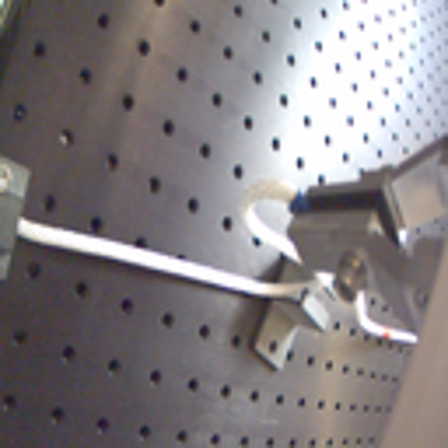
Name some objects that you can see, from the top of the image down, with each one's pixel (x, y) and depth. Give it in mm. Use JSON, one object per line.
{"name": "metal bracket", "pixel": [12, 176], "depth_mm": 140}
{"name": "white cable", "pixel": [33, 232], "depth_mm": 146}
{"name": "metal bracket", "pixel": [281, 320], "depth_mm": 240}

